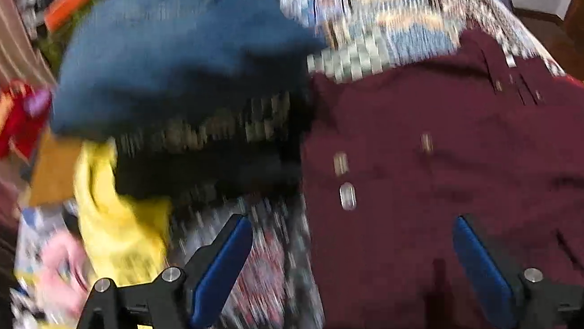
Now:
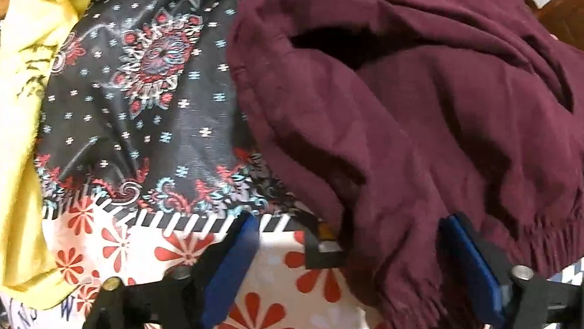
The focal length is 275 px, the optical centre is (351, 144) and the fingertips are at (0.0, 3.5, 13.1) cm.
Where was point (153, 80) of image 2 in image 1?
[256, 297]
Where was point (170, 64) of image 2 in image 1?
[265, 284]
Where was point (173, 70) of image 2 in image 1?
[270, 290]
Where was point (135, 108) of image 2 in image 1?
[250, 321]
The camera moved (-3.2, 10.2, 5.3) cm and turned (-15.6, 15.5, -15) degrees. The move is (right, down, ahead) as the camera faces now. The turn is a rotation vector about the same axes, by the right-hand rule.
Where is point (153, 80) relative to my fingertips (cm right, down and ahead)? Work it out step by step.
Same point in image 1: (256, 297)
Lens distortion: too large to triangulate
Depth ~ 16.6 cm
Right of the camera ~ -15.2 cm
Down from the camera ~ -4.8 cm
Offset = (right, down, depth) - fingertips = (-15.2, -4.8, 16.6) - (0.0, 3.5, 13.1) = (-15.2, -8.3, 3.5) cm
Between the fingers? no
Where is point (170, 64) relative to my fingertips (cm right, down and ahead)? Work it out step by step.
Same point in image 1: (265, 284)
Lens distortion: too large to triangulate
Depth ~ 17.3 cm
Right of the camera ~ -14.1 cm
Down from the camera ~ -6.2 cm
Offset = (right, down, depth) - fingertips = (-14.1, -6.2, 17.3) - (0.0, 3.5, 13.1) = (-14.1, -9.7, 4.2) cm
Between the fingers? no
